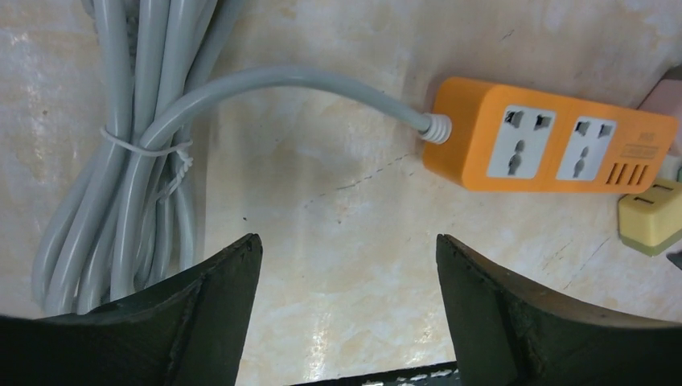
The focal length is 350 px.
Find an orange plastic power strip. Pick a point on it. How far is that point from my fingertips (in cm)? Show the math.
Where the fingertips would meet: pixel (346, 238), depth ≈ 14.9 cm
Orange plastic power strip: pixel (536, 141), depth ≈ 16.4 cm
Ahead = object depth - fingertip depth = 16.4 - 14.9 = 1.5 cm
Right of the fingertips ≈ 9.0 cm
Down from the fingertips ≈ -4.4 cm
Straight-line distance = √(ahead² + right² + down²) = √(1.5² + 9.0² + (-4.4)²) = 10.1 cm
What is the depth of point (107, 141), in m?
0.11
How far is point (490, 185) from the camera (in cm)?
16.3
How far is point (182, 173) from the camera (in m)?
0.13
